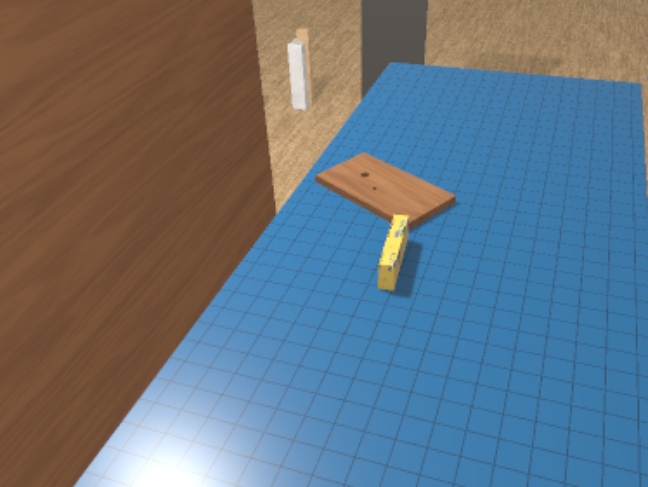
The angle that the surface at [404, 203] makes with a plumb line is 90 deg.
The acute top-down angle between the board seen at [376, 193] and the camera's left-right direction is 49 deg.
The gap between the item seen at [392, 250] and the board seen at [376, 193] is 0.021 m.
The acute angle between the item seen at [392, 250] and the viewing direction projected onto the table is 17 deg.
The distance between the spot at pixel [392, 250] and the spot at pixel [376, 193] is 0.203 m.
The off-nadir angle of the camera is 55 deg.
